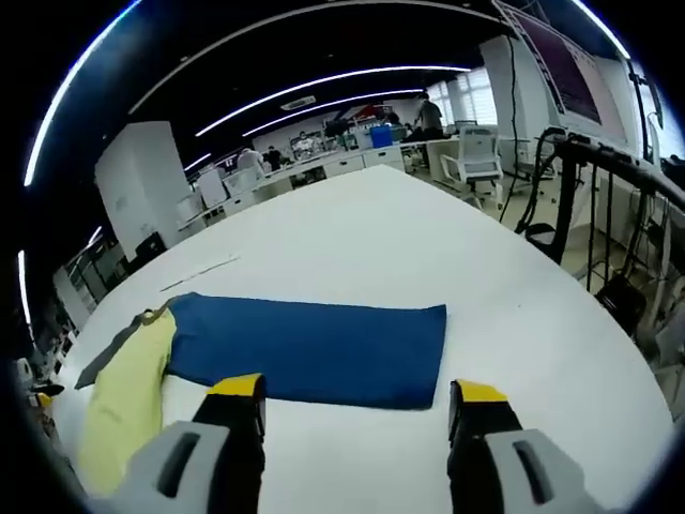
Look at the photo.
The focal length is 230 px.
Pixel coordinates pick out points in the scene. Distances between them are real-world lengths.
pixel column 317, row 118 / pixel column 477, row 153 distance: 190 inches
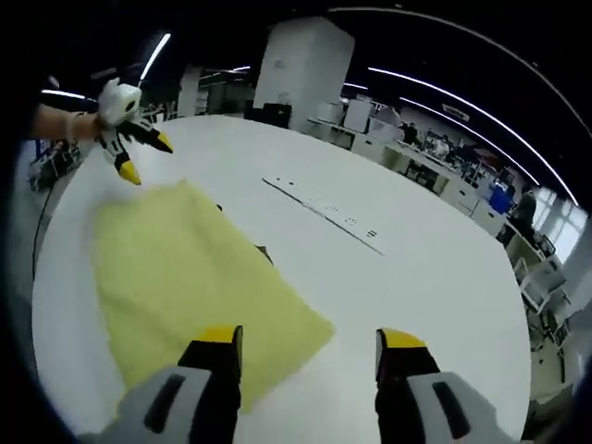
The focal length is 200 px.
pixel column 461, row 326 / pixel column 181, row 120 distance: 72 inches
